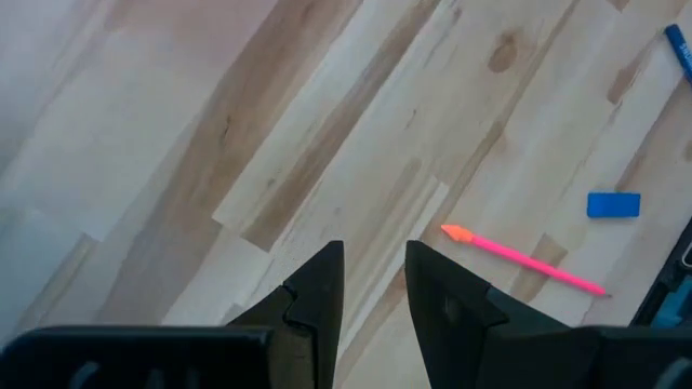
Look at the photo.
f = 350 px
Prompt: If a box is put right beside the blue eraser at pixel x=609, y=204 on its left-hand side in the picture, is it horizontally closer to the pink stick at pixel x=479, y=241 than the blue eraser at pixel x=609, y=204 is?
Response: yes

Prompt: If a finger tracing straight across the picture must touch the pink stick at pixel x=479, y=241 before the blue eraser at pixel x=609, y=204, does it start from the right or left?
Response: left

